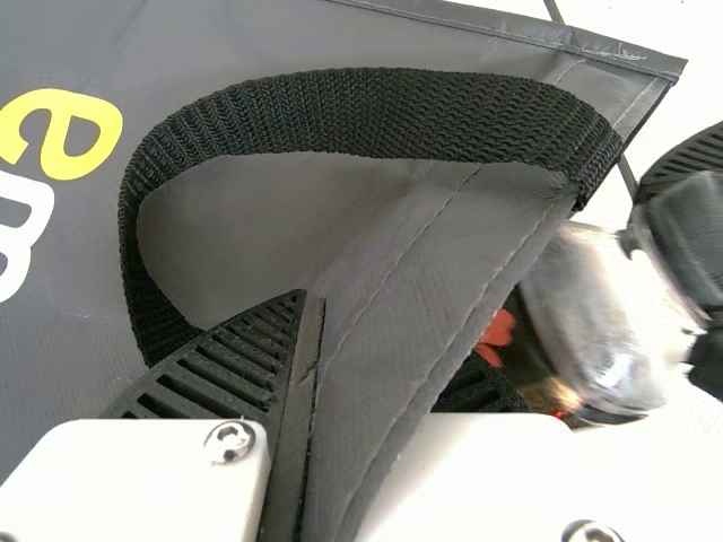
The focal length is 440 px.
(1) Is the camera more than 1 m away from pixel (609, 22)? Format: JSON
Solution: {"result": false}
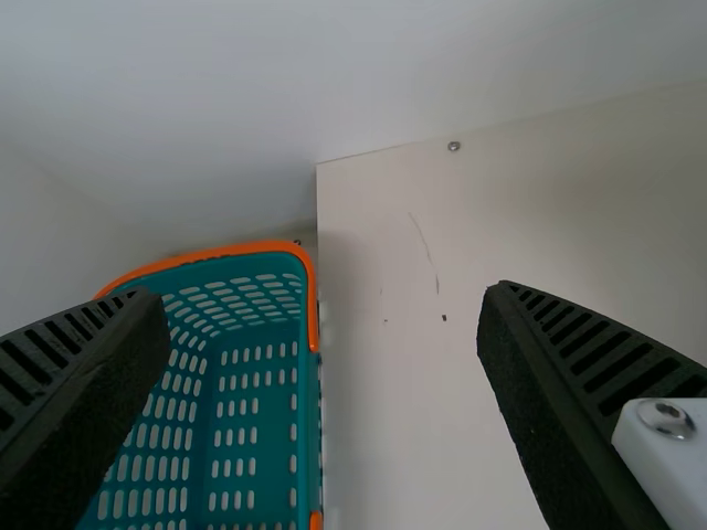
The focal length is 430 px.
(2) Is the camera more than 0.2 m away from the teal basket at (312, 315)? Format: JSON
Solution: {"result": true}
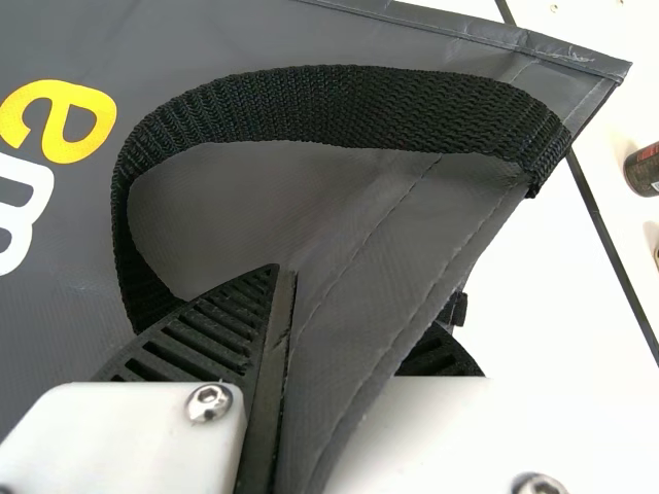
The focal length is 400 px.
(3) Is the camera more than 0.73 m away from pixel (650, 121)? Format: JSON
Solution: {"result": false}
